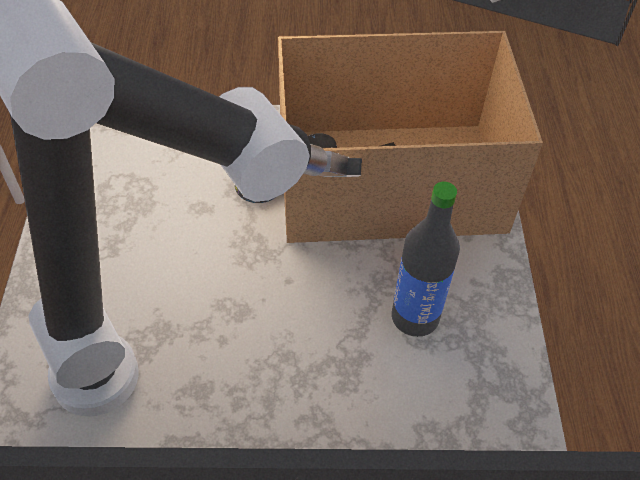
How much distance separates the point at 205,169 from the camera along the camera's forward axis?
136.7 cm

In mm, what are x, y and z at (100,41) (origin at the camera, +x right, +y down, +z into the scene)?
(-773, -699, 2677)

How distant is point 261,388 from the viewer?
3.649 ft

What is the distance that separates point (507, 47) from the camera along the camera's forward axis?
125.0 cm

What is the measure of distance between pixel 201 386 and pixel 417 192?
44.2cm

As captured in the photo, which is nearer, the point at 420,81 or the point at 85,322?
the point at 85,322

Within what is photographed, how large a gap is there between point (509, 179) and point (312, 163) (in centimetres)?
36.1

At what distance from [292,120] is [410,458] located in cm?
79.1

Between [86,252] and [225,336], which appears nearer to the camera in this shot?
[86,252]

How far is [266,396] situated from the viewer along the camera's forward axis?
3.625 feet

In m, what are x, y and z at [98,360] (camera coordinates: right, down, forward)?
(-0.289, 0.157, 0.993)

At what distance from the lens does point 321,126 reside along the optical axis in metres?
1.416

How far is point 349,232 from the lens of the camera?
126.1 centimetres

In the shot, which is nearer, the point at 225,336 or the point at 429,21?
the point at 225,336

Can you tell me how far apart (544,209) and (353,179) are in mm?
1266

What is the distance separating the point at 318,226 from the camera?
1242mm

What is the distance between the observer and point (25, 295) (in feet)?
3.934
